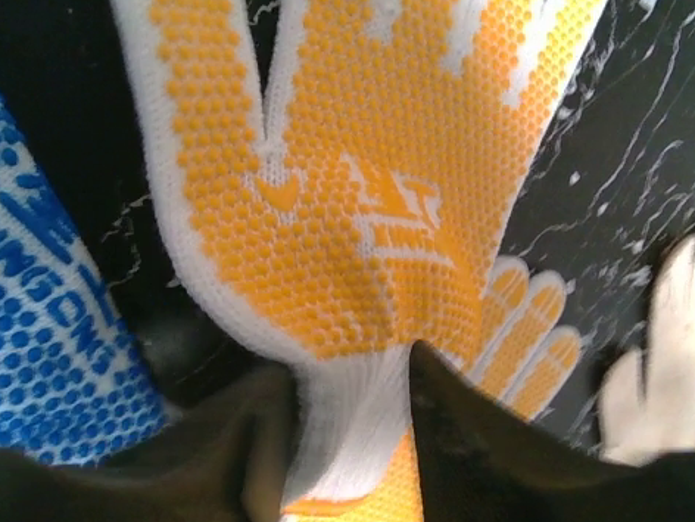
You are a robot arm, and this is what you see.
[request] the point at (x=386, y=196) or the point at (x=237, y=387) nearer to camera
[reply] the point at (x=237, y=387)
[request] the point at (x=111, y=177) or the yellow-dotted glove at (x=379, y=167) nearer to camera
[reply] the point at (x=111, y=177)
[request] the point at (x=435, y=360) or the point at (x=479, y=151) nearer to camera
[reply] the point at (x=435, y=360)
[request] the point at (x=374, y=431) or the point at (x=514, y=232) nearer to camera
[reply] the point at (x=374, y=431)
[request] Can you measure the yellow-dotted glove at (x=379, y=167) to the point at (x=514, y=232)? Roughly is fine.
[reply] approximately 8 cm
